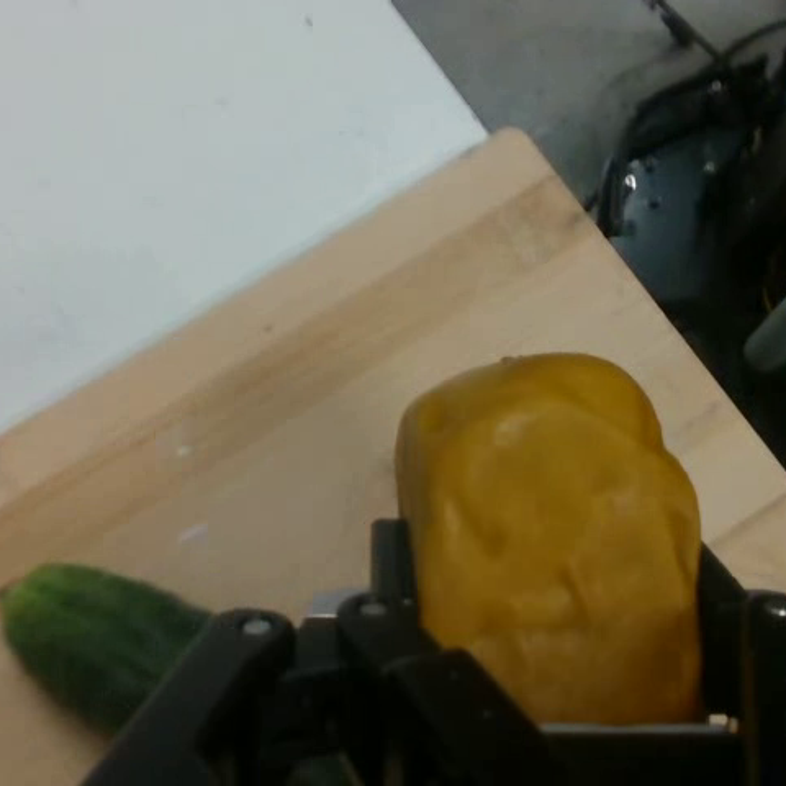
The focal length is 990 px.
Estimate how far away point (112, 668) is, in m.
0.259
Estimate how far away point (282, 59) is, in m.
0.358
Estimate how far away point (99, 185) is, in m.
0.342
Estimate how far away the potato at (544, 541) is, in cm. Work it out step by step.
Actual span: about 4.4 cm
Edges: (413, 549), (699, 533)
Span in the image = sqrt((699 - 413)^2 + (549 - 533)^2) = 286 px
Depth = focal length * actual span / span in the image = 990 * 4.4 / 286 = 15.2 cm
